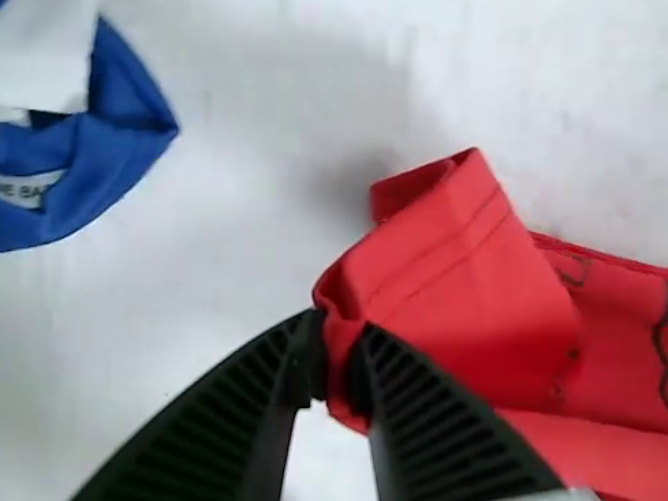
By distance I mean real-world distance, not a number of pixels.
<question>Determine the distance from pixel <421, 459> to pixel <59, 427>.</question>
<answer>Just about 207 millimetres.</answer>
<question>Which of these two is further from the camera: pixel <357, 86>, pixel <421, 459>?</question>
<answer>Pixel <357, 86>, by depth.</answer>
<question>Which is closer to the camera if you compare pixel <398, 434> and pixel <123, 212>?</question>
<answer>Should be pixel <398, 434>.</answer>
<question>Please identify which of pixel <59, 427> and pixel <418, 380> is nearest the camera.</question>
<answer>Should be pixel <418, 380>.</answer>
<question>How much distance separates the camera from pixel <291, 58>?</question>
<answer>The depth is 187 millimetres.</answer>
<question>Estimate the distance that separates pixel <291, 58> and pixel <123, 212>.</question>
<answer>It comes to 77 millimetres.</answer>
